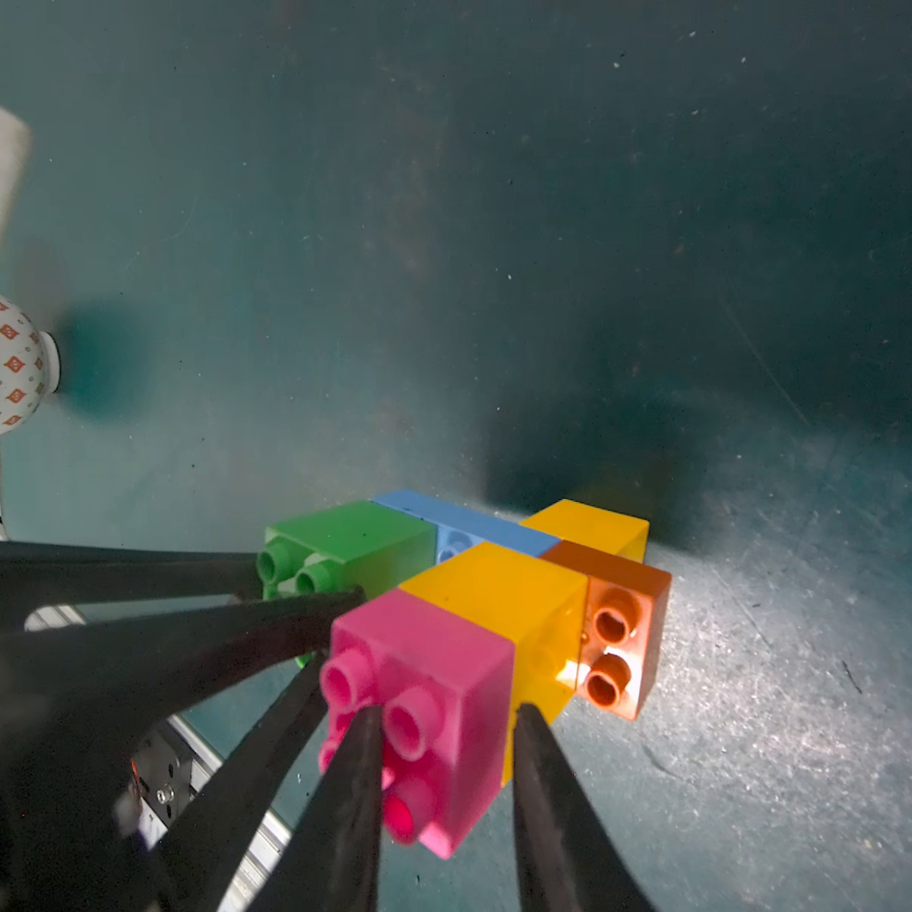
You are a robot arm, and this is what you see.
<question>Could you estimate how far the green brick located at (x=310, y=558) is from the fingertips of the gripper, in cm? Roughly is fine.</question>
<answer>I'd put it at 6 cm.</answer>
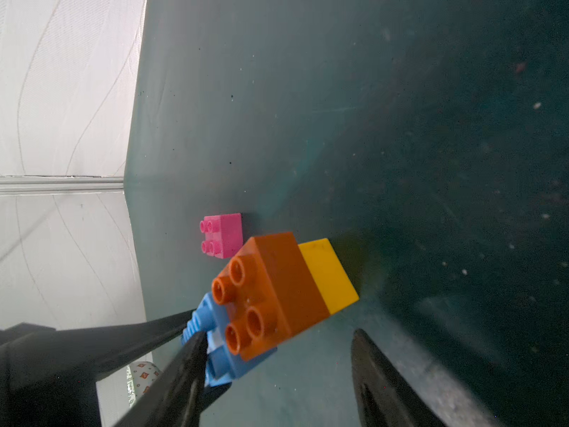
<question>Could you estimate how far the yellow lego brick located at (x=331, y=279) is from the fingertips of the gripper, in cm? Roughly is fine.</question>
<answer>I'd put it at 4 cm.</answer>
